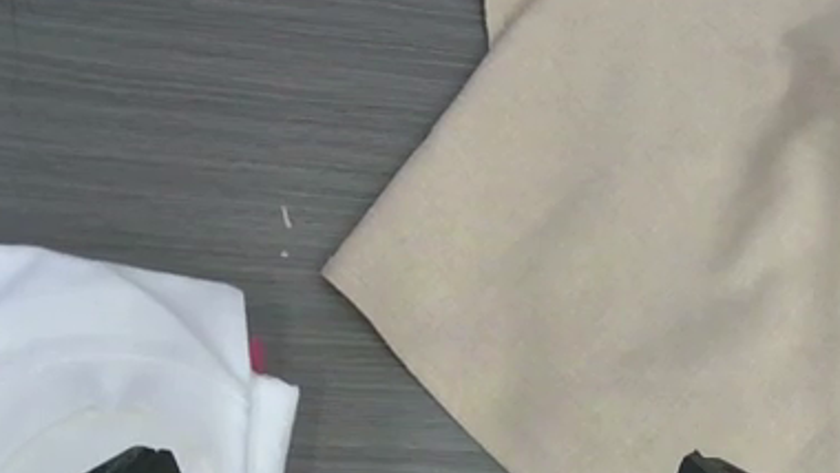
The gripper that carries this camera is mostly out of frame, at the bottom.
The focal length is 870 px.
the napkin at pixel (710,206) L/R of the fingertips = right
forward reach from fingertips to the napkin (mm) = 252
